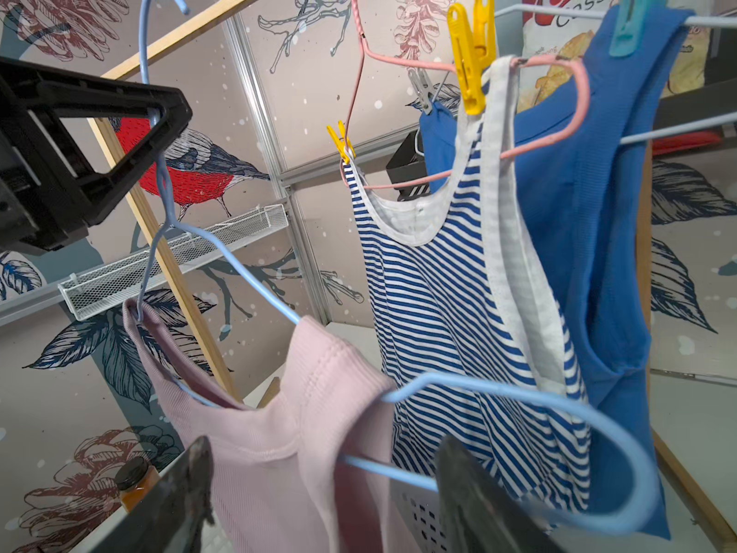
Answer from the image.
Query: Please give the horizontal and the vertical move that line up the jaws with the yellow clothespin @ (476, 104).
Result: 0.093 m right, 0.089 m up.
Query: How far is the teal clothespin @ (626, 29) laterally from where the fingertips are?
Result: 0.167 m right.
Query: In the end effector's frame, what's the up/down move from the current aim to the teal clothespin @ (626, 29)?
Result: 0.124 m up.
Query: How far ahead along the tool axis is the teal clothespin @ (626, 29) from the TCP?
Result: Approximately 0.149 m.
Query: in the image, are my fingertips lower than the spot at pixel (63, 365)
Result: Yes.
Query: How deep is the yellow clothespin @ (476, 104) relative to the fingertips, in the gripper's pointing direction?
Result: Approximately 0.154 m.
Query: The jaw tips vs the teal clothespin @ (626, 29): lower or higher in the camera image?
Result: Lower.
